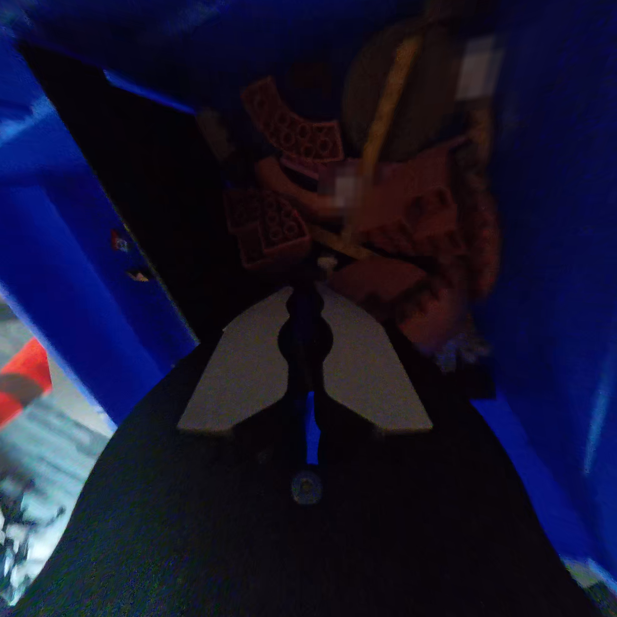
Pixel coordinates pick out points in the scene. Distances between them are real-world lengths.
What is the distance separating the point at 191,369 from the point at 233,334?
1.9cm

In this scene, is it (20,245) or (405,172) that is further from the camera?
(20,245)

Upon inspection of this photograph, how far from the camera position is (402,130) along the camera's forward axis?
11.6 centimetres

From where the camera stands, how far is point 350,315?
0.336 feet

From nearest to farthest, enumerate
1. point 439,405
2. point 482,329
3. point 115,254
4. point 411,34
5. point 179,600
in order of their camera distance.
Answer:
point 179,600
point 439,405
point 411,34
point 482,329
point 115,254

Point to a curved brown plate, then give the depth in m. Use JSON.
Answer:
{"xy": [293, 127], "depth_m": 0.121}

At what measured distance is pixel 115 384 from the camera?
0.669 feet

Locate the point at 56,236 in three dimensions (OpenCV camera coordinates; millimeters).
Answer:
(-173, -49, 178)

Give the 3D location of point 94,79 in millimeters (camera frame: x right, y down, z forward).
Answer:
(-71, -76, 86)

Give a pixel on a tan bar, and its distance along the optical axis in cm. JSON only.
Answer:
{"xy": [384, 117], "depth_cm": 11.0}

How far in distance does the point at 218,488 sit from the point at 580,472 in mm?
130

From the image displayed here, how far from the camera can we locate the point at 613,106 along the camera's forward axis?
0.200ft

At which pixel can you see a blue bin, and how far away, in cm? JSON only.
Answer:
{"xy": [72, 228], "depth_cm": 18.4}

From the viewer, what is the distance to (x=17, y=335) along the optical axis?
4.818 ft

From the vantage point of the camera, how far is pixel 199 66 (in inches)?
3.93

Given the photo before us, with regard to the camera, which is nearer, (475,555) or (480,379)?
(475,555)

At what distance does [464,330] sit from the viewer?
15.0 cm

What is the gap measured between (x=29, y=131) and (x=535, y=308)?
8.79 inches

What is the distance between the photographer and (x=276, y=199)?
0.130 meters

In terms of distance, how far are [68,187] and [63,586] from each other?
0.217 m
